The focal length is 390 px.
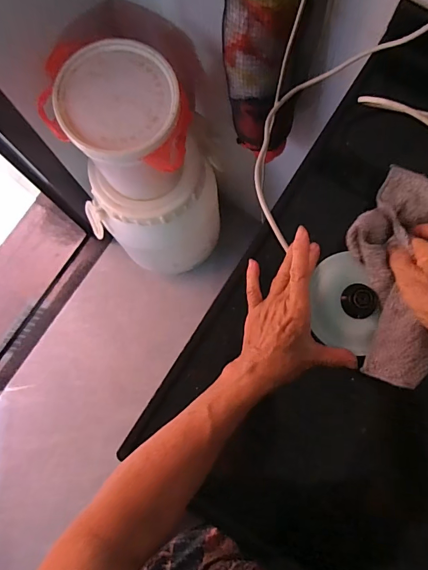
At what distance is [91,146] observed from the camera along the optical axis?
649mm

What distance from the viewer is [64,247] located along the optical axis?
1.304 metres

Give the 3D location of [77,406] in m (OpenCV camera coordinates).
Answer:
(-0.420, 0.376, 1.214)

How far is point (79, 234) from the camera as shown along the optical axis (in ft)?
4.283

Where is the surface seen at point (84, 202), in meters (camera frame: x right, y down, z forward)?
(-0.312, -0.199, 0.982)

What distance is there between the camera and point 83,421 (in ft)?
3.993

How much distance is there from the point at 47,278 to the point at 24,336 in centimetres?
20.0

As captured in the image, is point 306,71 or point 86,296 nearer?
point 306,71

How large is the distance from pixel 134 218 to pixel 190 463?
2.082 feet

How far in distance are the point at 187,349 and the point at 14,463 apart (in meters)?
1.052

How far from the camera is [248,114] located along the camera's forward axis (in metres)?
0.621

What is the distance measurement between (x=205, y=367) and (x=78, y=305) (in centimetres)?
90.6

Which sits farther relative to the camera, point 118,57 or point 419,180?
point 118,57

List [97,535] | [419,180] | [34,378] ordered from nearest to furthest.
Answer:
[97,535] < [419,180] < [34,378]

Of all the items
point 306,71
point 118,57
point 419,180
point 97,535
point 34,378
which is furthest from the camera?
point 34,378

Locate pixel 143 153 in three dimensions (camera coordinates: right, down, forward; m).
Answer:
(-0.113, -0.211, 0.652)

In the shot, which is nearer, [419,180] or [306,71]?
[419,180]

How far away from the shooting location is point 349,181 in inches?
26.24

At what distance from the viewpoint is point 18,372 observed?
48.19 inches

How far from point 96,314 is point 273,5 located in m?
1.006

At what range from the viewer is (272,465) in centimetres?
80.8

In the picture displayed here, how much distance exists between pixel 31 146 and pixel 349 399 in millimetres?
754

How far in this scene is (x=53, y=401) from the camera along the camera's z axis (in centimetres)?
120.4
